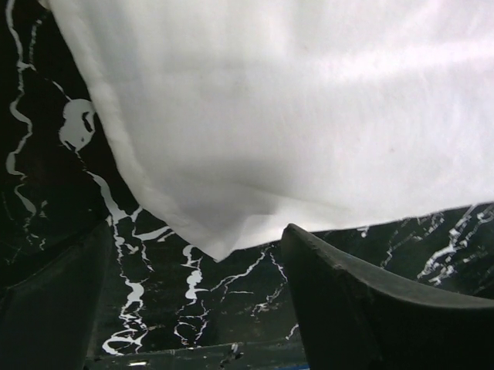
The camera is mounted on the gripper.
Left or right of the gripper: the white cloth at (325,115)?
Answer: right
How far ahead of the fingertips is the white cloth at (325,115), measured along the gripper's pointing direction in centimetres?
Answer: 2.3 centimeters
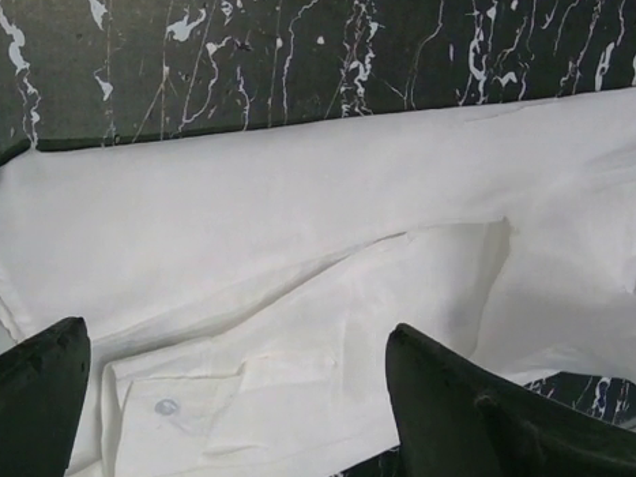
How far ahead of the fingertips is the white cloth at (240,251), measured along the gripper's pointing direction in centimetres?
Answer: 13.1 centimeters
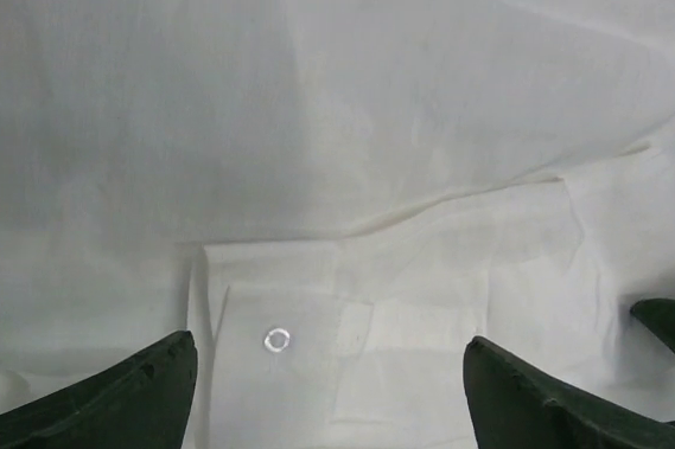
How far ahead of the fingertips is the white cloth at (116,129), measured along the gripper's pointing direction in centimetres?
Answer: 8.5 centimeters
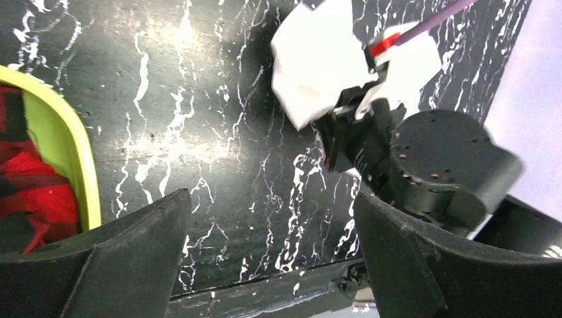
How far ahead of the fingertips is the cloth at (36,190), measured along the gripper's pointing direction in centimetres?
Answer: 6.0 centimeters
